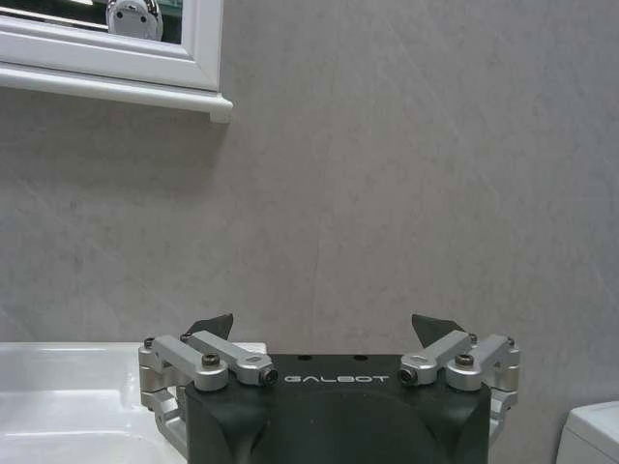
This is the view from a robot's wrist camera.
How far from the camera would you say pixel x=553, y=89 is (centimetres)? Round it.
about 72 centimeters

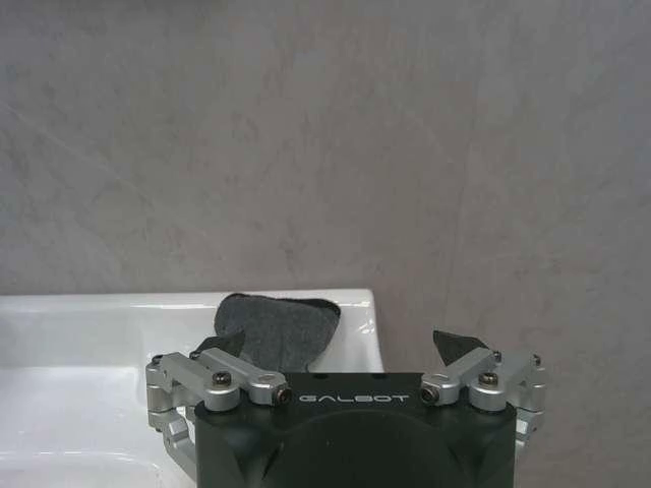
How far from the camera would you say the towel at pixel x=280, y=327 is (centimetres)? Round it.
about 33 centimeters

